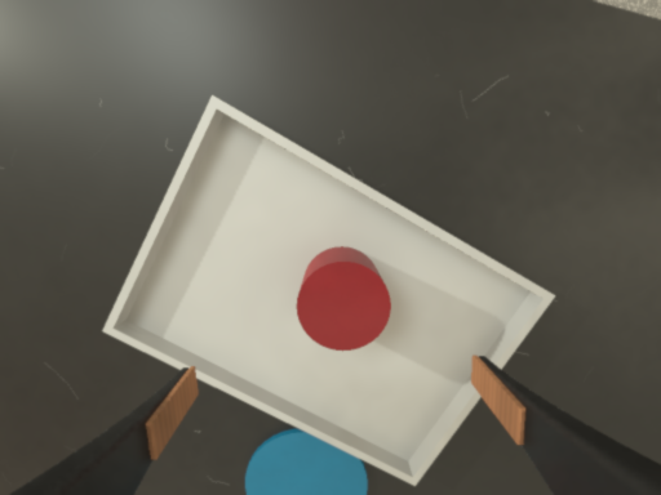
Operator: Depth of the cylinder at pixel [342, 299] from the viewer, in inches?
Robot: 6.6 in
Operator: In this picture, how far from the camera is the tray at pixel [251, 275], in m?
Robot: 0.209 m
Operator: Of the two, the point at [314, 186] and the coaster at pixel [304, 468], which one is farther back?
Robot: The coaster at pixel [304, 468]
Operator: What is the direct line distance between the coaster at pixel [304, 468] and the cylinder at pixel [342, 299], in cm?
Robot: 15.2 cm
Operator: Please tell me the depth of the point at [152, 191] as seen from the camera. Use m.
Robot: 0.202 m
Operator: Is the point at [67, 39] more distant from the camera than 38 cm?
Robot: No
